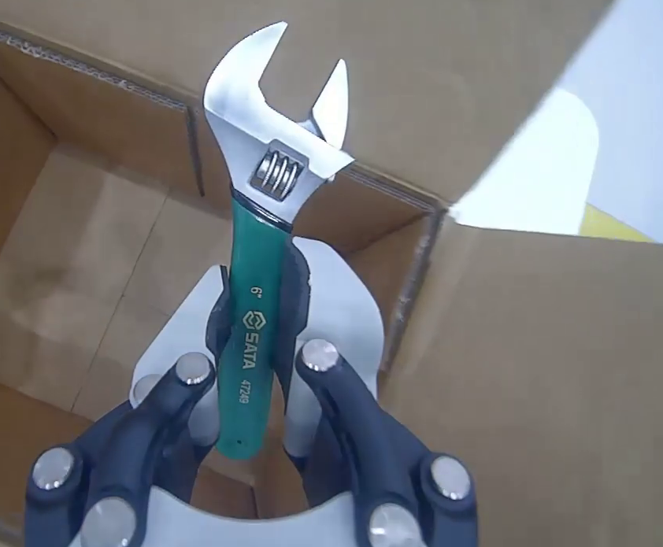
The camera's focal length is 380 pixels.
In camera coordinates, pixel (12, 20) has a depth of 15.7 centimetres.
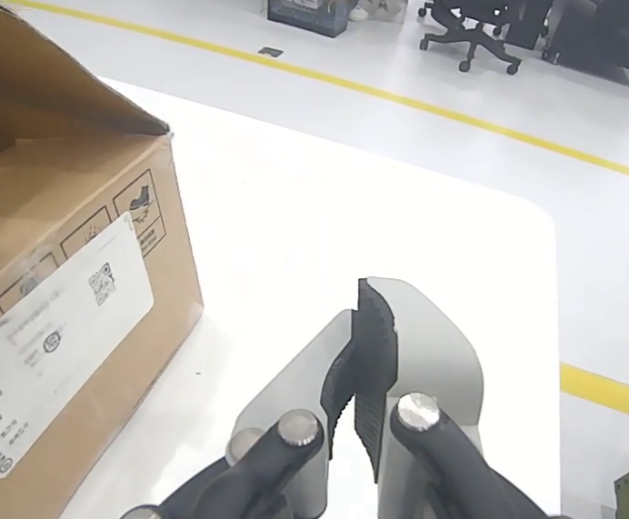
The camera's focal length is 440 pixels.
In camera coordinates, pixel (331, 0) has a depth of 279.8 centimetres.
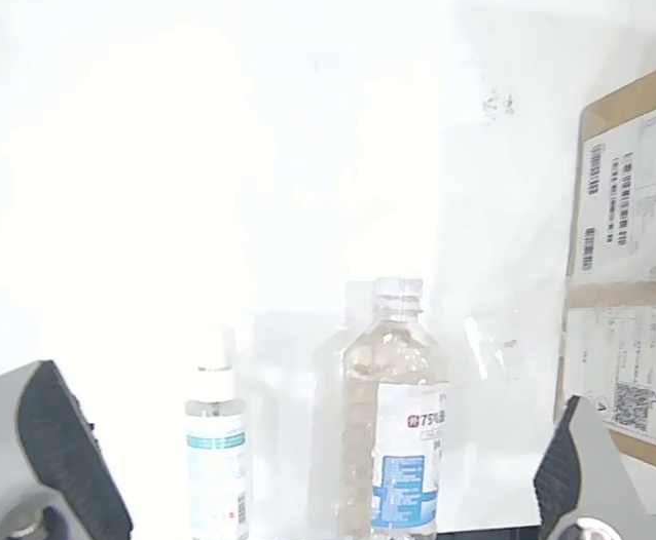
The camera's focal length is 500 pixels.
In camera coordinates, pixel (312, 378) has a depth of 33.4 centimetres.
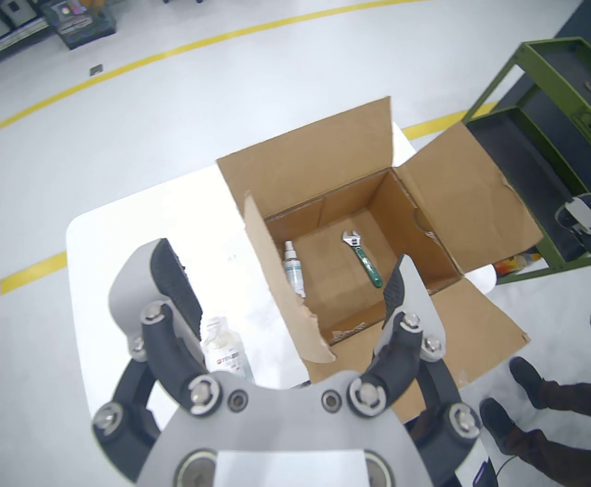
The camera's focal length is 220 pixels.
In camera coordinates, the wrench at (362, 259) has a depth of 52.1 centimetres.
